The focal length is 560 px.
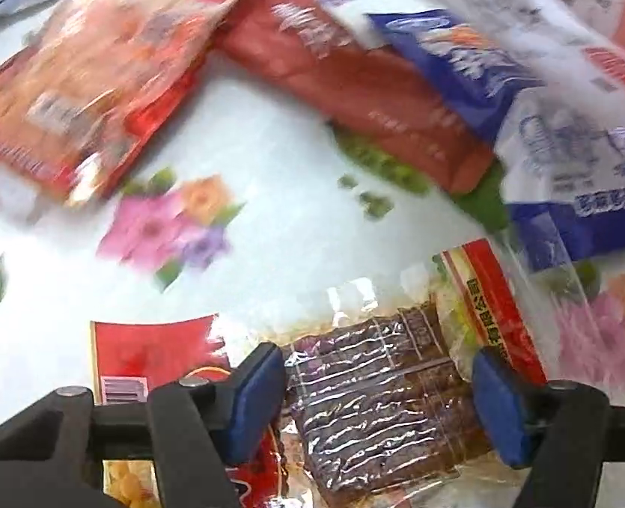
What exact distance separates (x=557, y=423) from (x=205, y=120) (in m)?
0.20

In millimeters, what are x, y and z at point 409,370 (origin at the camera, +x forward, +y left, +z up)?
(160, -28, -34)

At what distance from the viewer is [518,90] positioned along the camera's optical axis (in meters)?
0.21

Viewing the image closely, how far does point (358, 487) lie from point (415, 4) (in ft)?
0.86

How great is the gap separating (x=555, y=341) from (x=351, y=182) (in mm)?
100

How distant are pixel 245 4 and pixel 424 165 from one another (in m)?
0.12

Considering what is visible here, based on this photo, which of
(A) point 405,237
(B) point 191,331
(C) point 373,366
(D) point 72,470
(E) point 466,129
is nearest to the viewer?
(D) point 72,470

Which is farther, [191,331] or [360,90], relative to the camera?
[360,90]

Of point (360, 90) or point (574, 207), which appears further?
point (360, 90)

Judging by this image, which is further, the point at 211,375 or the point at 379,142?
the point at 379,142

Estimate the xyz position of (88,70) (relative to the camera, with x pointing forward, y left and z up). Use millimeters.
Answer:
(222, 100, 78)

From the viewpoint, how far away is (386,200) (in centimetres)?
21.6

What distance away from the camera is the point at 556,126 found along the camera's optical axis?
0.20 metres

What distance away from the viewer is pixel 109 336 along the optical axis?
0.577 feet

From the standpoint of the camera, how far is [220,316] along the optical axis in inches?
7.39

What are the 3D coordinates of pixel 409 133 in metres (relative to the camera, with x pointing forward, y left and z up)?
(0.222, -0.039, 0.049)

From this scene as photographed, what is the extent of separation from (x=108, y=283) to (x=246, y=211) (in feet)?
0.19

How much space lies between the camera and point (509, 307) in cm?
17.6

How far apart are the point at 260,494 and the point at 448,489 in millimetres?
53

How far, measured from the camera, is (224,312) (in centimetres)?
18.9

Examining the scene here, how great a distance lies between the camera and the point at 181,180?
8.80 inches

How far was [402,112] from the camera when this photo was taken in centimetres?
22.7

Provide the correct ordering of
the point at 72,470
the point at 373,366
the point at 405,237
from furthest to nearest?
the point at 405,237 → the point at 373,366 → the point at 72,470
